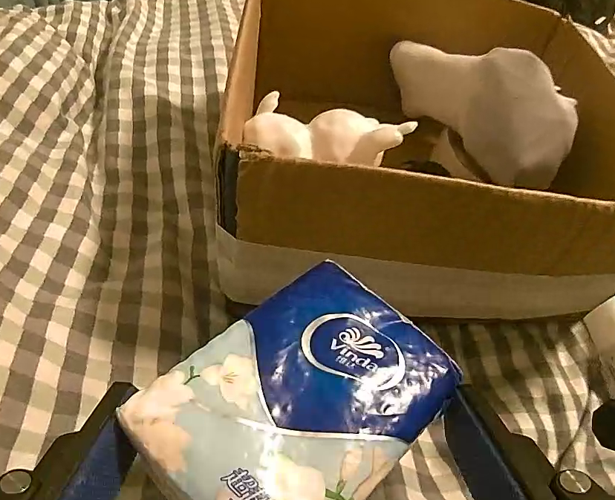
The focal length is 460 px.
From this vantage point, how far off is pixel (168,148), in centimeters? Digits only.
=> 27.1
Judging by depth only, is pixel (387,374) nearer to the viewer than pixel (255,161)?
=> yep
Which of pixel (158,411) and pixel (517,337) is the camera farther from?
=> pixel (517,337)
I want to know how far pixel (492,271) is from the camera. I need it in centimeters. Digits only.
=> 17.3
Give me the depth of pixel (564,417). I need it in centimeters. Digits only.
=> 18.0
From pixel (492,271), how far is pixel (517,337), in centimeters? Digits only.
=> 6.1
Give an estimate of the distance between pixel (255,161) and pixel (158,411). I need it in centimeters. Digits only.
=> 7.6
What's the distance between pixel (387,374) and pixel (168,148), in centimeters? Digits only.
=> 22.1
